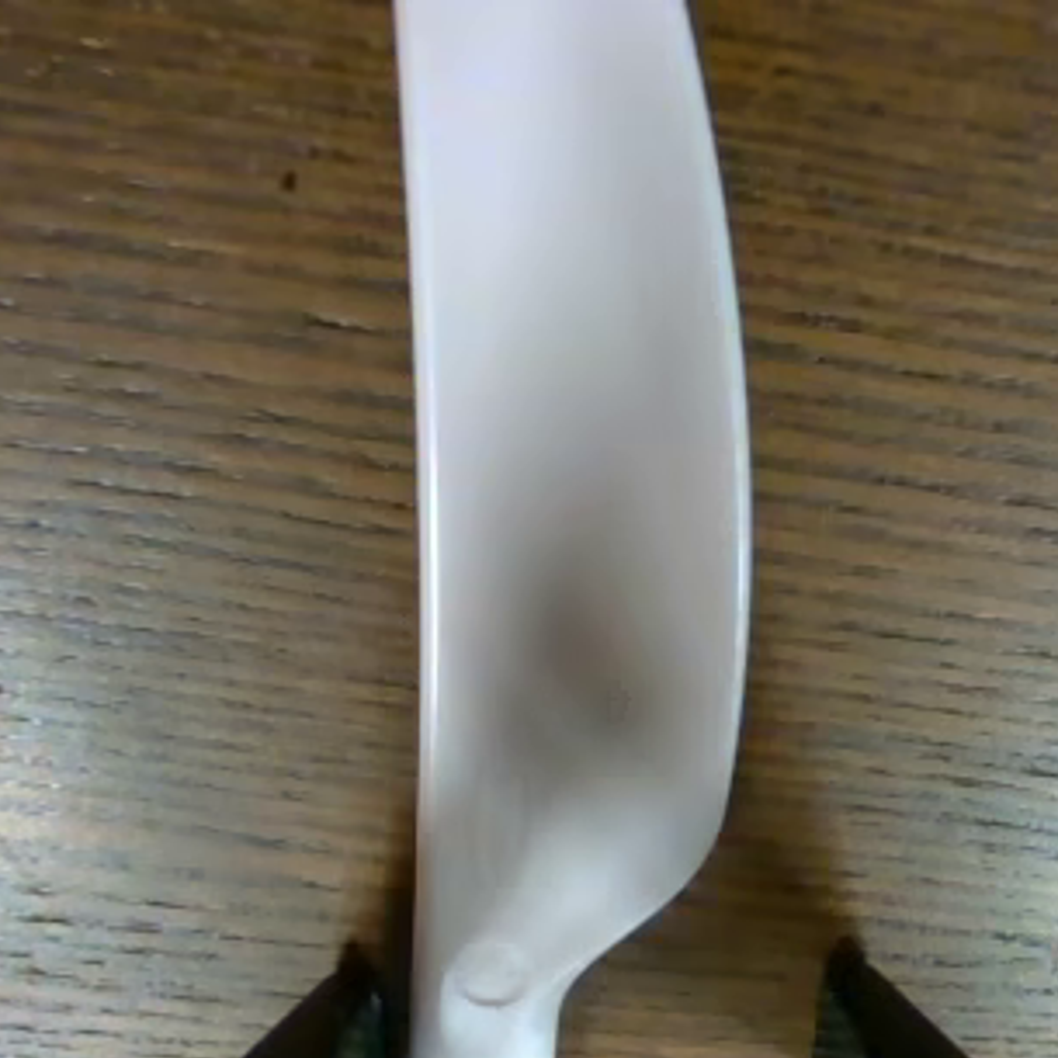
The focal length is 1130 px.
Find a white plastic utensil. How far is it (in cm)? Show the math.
Location: (567, 522)
Opposite edges: (423, 622), (749, 627)
Size in the image = √((749 − 423)² + (627 − 622)²) = 326 px
True size ≈ 2.3 cm
Depth = focal length × true size / size in the image = 1130 × 2.3 / 326 = 8.0 cm
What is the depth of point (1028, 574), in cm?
7.7
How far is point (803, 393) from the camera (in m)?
0.072
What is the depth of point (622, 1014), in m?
0.096
